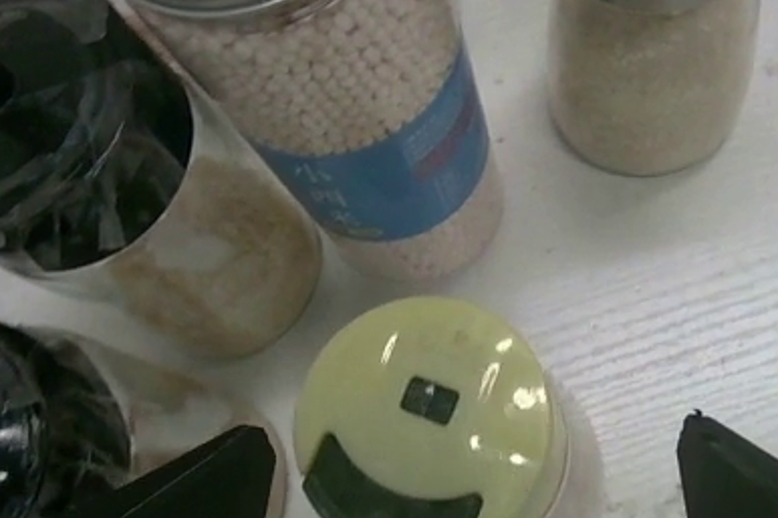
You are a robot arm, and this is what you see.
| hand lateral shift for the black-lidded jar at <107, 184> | Left: 76 millimeters. |
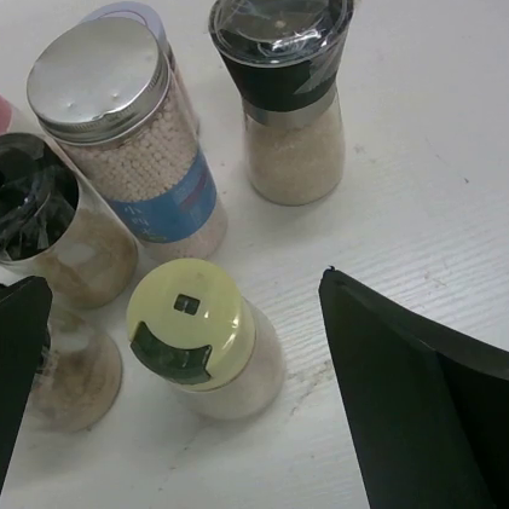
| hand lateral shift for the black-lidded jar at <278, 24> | Right: 39 millimeters. |
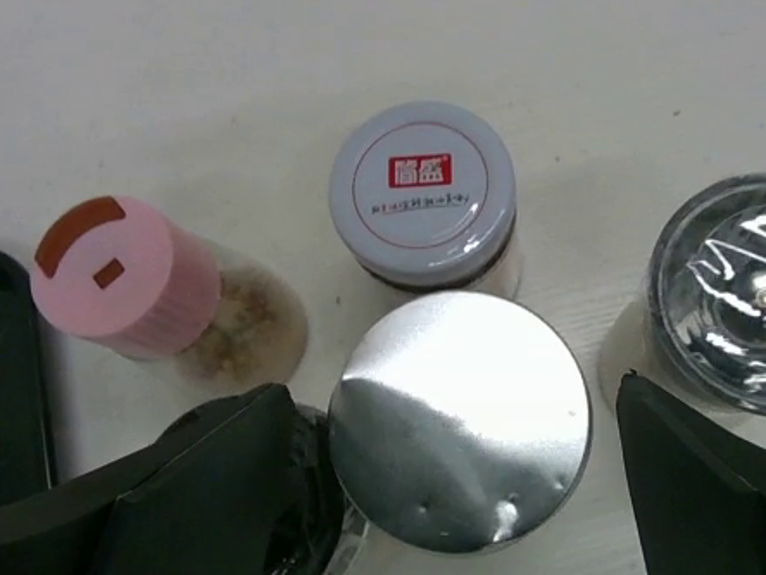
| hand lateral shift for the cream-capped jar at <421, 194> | Left: 12 millimeters. |
